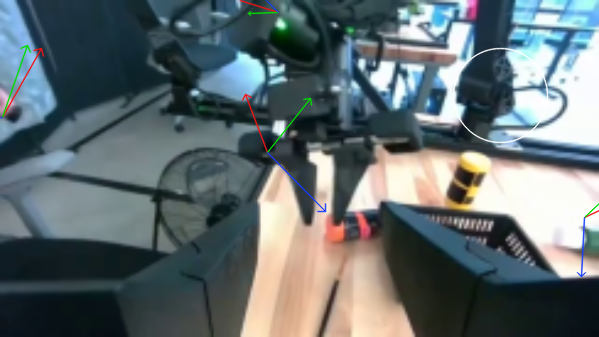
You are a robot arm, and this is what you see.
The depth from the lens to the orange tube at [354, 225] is 361 millimeters.
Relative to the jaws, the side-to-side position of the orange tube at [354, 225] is 55 millimeters to the right.
